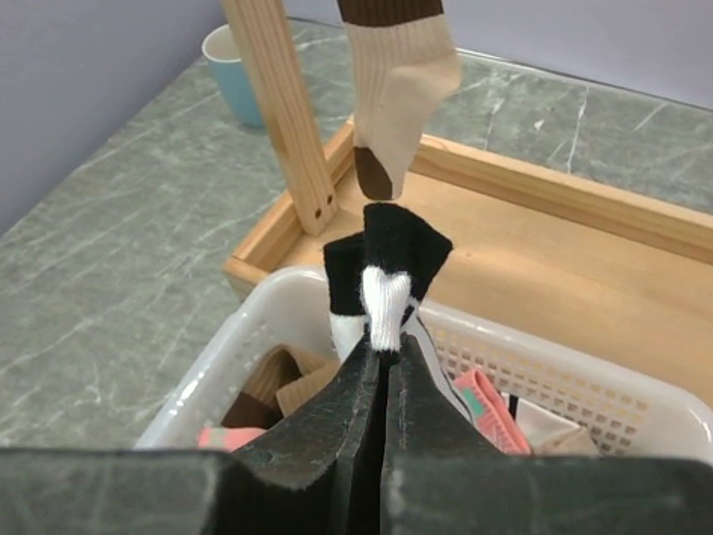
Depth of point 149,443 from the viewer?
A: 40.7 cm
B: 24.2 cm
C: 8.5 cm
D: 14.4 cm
A
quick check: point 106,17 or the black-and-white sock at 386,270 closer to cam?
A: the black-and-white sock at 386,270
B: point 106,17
A
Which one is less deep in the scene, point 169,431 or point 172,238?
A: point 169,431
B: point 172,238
A
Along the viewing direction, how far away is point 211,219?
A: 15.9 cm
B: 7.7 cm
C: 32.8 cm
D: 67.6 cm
D
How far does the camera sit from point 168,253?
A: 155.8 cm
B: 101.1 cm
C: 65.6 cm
C
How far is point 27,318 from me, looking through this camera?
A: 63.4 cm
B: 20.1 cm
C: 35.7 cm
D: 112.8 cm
A
